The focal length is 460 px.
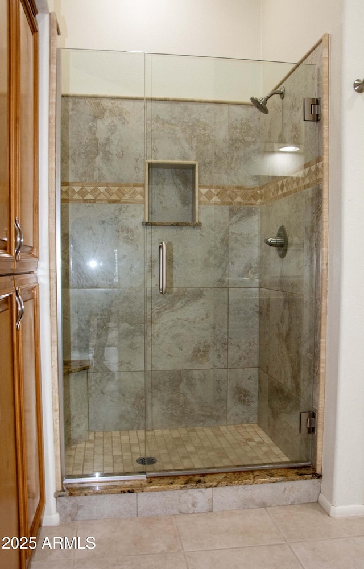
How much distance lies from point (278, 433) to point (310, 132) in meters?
1.41

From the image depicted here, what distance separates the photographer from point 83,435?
6.75ft

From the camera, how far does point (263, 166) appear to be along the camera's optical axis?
2.14 metres

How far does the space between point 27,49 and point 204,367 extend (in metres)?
1.47

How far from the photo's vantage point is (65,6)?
2.74 metres

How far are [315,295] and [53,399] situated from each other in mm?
1230

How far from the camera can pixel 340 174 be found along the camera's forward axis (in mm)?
1892

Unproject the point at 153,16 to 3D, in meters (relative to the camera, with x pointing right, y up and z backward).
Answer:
(-0.18, 1.65, -2.83)

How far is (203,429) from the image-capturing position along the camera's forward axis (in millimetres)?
2162

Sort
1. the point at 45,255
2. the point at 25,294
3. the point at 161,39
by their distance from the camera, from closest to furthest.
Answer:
the point at 25,294 < the point at 45,255 < the point at 161,39

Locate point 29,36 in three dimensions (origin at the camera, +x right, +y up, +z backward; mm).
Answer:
(-538, 874, -1615)

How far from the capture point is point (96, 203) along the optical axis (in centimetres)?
203

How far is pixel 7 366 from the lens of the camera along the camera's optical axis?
46.9 inches

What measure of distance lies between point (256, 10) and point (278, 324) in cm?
209

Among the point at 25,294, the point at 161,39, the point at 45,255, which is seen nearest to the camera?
the point at 25,294

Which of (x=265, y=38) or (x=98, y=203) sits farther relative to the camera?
(x=265, y=38)

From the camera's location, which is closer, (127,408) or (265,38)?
(127,408)

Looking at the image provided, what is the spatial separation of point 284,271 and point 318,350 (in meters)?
0.39

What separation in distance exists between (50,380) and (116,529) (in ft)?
2.16

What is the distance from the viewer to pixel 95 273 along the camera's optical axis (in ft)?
6.70

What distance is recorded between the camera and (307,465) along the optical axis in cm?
214

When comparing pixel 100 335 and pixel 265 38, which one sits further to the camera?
pixel 265 38

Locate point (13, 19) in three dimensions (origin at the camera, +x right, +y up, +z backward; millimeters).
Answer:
(-463, 731, -1264)
